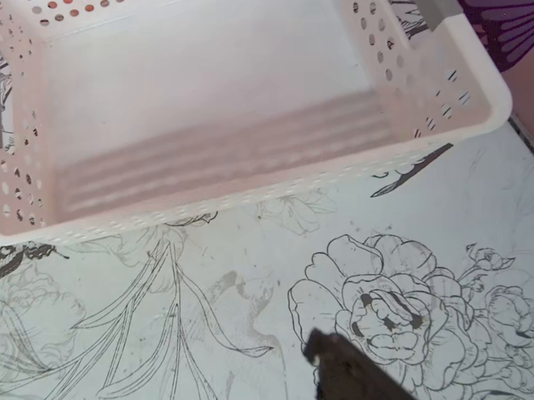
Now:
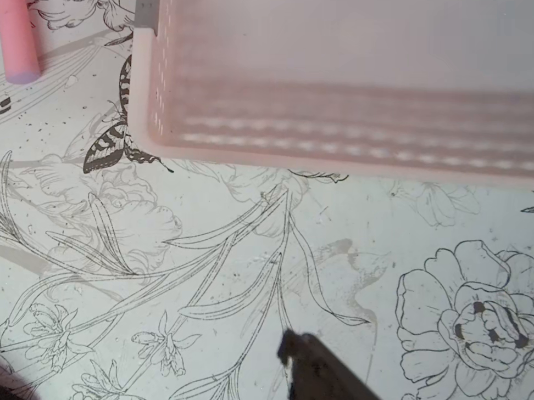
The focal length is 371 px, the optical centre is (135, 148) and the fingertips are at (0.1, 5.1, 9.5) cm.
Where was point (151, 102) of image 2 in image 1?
[0, 200]
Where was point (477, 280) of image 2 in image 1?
[356, 273]
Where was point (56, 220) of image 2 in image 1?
out of view
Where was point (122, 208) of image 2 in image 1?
[29, 306]
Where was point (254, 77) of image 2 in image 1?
[119, 152]
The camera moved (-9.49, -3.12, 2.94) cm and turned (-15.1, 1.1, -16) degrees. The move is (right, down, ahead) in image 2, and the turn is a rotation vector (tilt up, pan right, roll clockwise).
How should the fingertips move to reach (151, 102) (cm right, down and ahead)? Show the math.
Match in image 1: (0, 200)
Lens distortion: small
Without the rotation = (0, 200) rotated by (15.1, -1.1, 16) degrees = (-5, 62)
Disparity in x = -5 − 151 = -156 px
Pixels from centre = -5 − 135 = -140 px
Depth = (focal length × move right − pixels from centre × move ahead) / disparity = (371 × (-9.49) − (-140) × 2.94) / (-156) = (-3520.79 − (-411.6)) / (-156) = -3109.19 / (-156) = 19.9 cm
Right of the camera ≈ 0.9 cm
Down from the camera ≈ -2.3 cm
Offset = (right, down, depth) − fingertips = (0.9, -2.3, 19.9) − (0.1, 5.1, 9.5) = (0.8, -7.4, 10.4) cm
Is that point where the fingertips would close? no
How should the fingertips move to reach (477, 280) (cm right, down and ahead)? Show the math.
Match in image 1: (356, 273)
Lens distortion: small
Without the rotation = (356, 273) rotated by (15.1, -1.1, 16) degrees = (305, 221)
Disparity in x = 305 − 477 = -172 px
Pixels from centre = 305 − 135 = 170 px
Depth = (focal length × move right − pixels from centre × move ahead) / disparity = (371 × (-9.49) − 170 × 2.94) / (-172) = (-3520.79 − 499.8) / (-172) = -4020.59 / (-172) = 23.4 cm
Right of the camera ≈ 21.7 cm
Down from the camera ≈ 7.8 cm
Offset = (right, down, depth) − fingertips = (21.7, 7.8, 23.4) − (0.1, 5.1, 9.5) = (21.6, 2.7, 13.9) cm
Is that point where the fingertips would close? no
